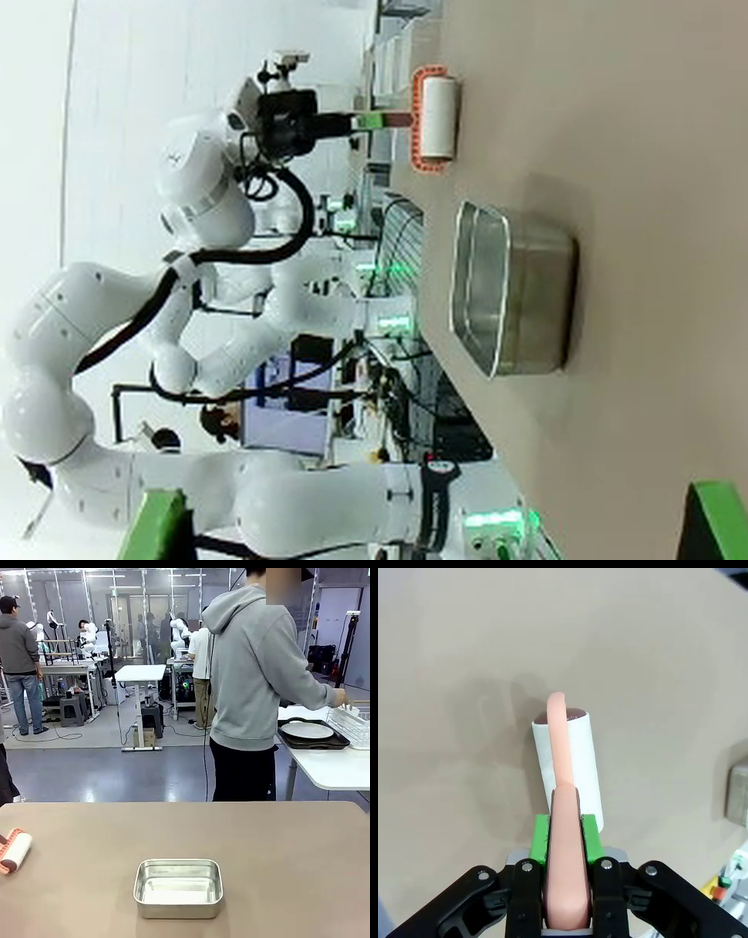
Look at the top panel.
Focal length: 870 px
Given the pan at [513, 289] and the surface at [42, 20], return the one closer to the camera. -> The nearer one is the pan at [513, 289].
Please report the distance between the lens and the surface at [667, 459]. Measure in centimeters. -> Estimated at 46.4 cm.
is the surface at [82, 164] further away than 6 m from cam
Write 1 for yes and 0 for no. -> 0
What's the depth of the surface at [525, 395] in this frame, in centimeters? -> Roughly 73.5 cm.
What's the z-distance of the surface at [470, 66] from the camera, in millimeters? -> The camera is 1019 mm from the surface at [470, 66].
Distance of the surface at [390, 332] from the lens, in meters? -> The camera is 2.240 m from the surface at [390, 332].
